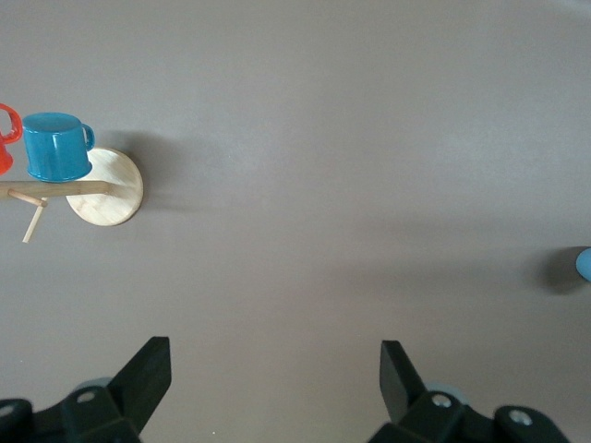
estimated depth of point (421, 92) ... 0.574 m
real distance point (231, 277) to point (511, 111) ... 0.538 m
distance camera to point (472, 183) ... 0.590 m
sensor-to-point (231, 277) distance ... 0.621 m
